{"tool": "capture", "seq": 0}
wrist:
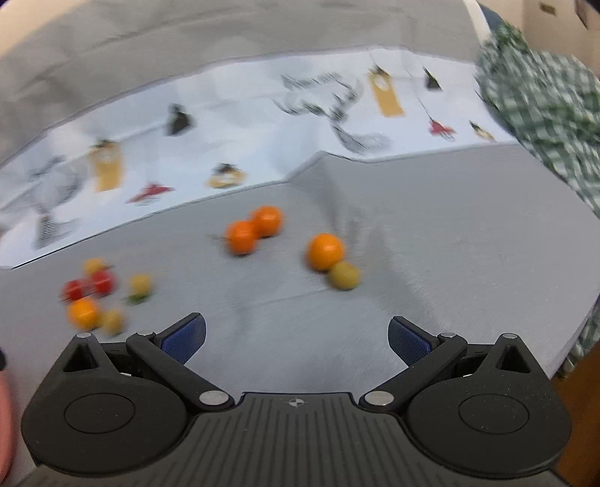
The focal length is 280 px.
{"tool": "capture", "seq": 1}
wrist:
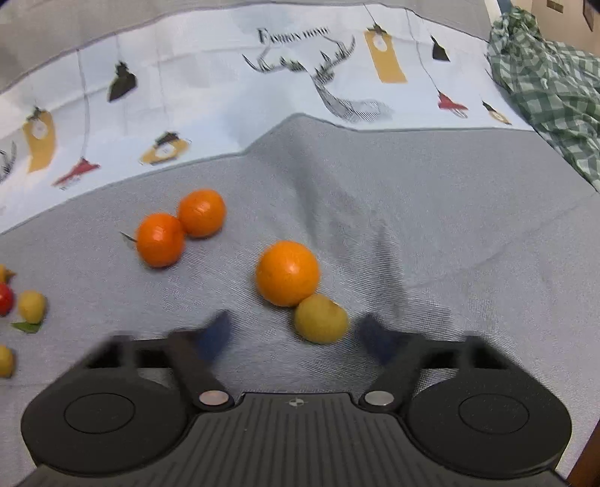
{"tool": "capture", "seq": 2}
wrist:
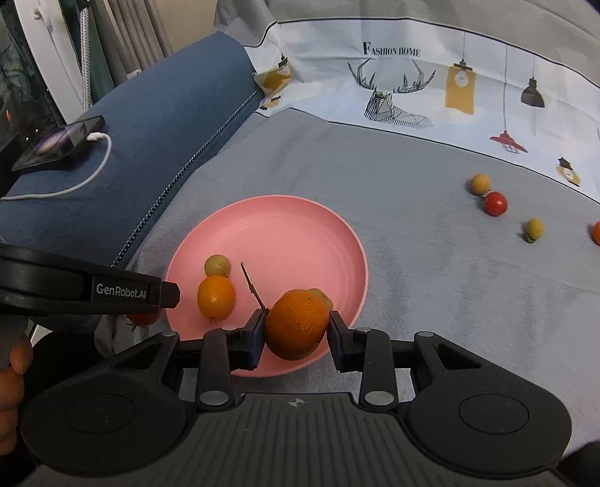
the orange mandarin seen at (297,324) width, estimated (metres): 0.027
